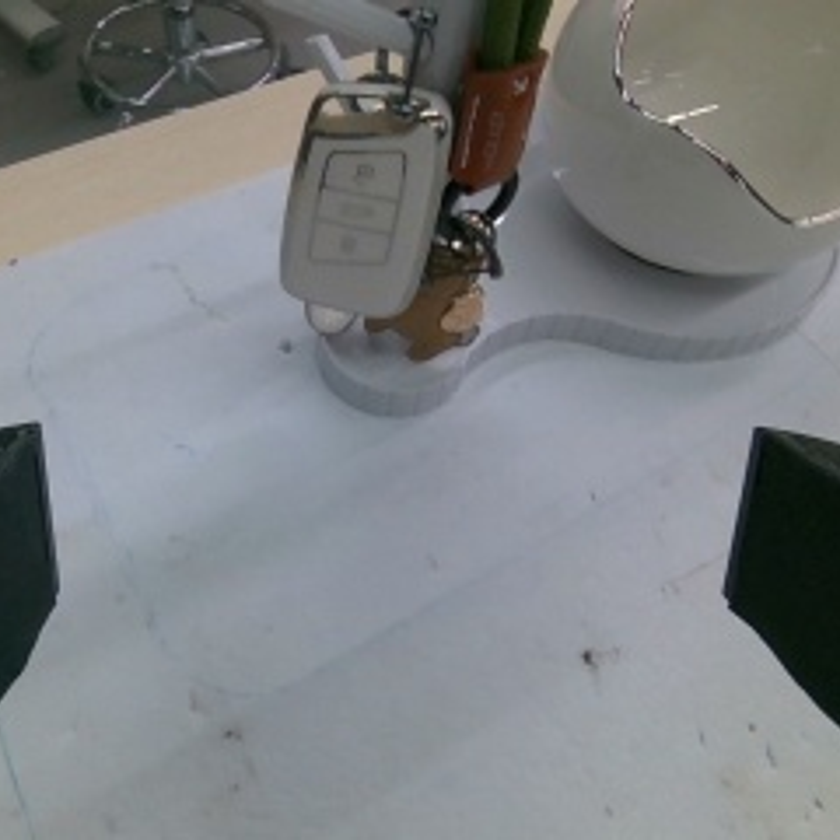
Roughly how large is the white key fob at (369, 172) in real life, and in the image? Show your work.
Actual span ≈ 6.5 cm
Opposite edges: (339, 311), (389, 85)
Span in the image = sqrt((389 - 339)^2 + (311 - 85)^2) = 231 px
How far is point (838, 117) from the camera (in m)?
0.297
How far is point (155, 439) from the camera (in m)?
0.277
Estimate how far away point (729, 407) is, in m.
0.294
